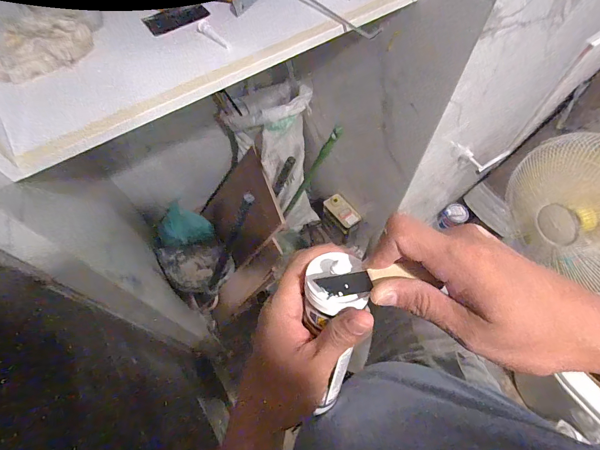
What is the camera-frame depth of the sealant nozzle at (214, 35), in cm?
59.5
